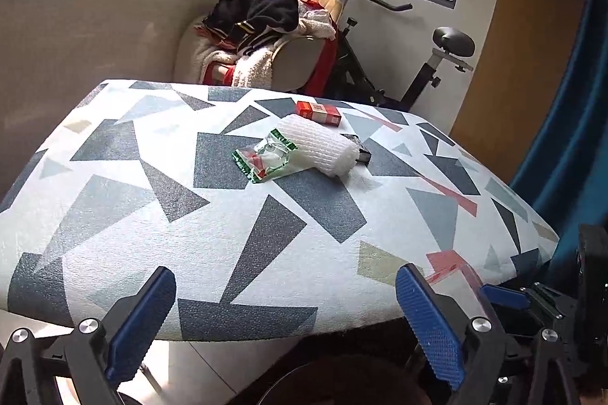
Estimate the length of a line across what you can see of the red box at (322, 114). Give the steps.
Physical size ≈ 9.8 cm
Edge pixels: (295, 109), (341, 118)
Size in pixels = √((341 - 295)² + (118 - 109)²) = 47 px
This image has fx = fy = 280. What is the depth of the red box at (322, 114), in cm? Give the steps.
Distance from the camera = focal length · physical size / size in pixels = 280 · 9.8 / 47 = 58.4 cm
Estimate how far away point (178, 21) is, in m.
1.070
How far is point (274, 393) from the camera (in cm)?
28.8
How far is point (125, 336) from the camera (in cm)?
6.7
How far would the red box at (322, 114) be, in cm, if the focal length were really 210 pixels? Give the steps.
Distance from the camera = focal length · physical size / size in pixels = 210 · 9.8 / 47 = 43.8 cm
